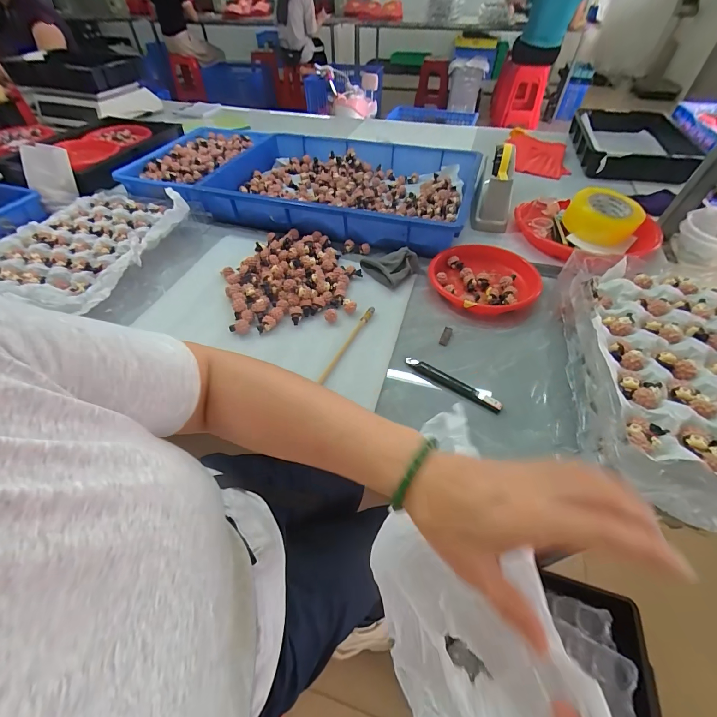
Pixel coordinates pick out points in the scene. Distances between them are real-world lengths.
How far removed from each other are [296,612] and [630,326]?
1.790 ft

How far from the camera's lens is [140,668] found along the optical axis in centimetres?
16.0

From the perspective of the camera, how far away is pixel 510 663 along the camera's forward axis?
218mm

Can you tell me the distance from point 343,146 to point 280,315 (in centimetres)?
63.1

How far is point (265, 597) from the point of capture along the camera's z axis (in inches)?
13.88

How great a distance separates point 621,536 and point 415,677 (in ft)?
0.637

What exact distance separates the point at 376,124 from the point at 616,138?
0.831 metres

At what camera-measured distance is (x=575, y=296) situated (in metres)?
0.457

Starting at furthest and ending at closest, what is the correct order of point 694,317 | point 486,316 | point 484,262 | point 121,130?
point 121,130 > point 484,262 > point 486,316 > point 694,317

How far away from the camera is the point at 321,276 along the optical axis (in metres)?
0.554

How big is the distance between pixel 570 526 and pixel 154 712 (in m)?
0.222

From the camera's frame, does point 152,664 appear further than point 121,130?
No

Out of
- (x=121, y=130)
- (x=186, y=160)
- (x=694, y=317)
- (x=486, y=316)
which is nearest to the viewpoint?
(x=694, y=317)

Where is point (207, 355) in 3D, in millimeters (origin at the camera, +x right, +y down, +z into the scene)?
(-128, -2, 286)

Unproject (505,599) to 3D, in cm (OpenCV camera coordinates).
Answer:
(8.5, 13.9, 19.5)

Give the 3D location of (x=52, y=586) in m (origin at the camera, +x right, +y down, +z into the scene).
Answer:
(-0.125, 0.093, 0.138)

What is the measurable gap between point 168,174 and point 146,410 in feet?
2.708

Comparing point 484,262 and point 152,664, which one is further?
point 484,262

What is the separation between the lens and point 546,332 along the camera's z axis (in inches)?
20.06

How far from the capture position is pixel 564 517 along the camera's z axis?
0.181 m

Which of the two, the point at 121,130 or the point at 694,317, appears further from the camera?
the point at 121,130

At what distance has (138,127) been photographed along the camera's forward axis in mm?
1092

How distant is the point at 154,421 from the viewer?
233mm
